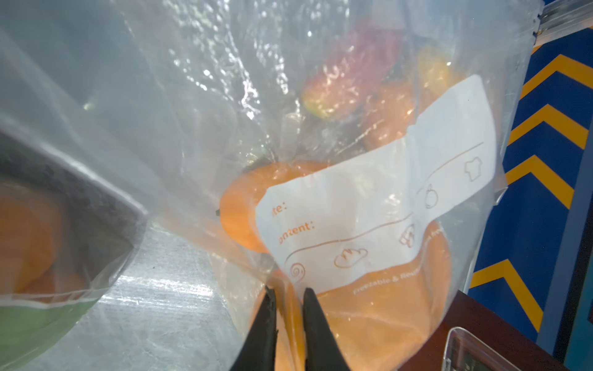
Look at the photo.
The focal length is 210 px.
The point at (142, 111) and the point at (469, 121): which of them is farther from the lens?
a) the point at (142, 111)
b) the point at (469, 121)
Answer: a
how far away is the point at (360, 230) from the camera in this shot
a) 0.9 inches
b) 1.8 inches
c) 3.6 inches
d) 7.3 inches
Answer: c
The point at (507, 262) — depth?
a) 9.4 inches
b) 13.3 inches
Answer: b
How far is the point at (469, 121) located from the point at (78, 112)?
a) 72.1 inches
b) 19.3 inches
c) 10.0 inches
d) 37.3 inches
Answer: c
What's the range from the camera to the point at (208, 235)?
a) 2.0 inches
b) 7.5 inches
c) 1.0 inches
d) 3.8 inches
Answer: b
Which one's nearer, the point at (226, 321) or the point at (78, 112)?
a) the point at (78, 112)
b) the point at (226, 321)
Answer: a
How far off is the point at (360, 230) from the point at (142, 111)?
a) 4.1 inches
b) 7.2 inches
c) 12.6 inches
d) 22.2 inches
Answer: b
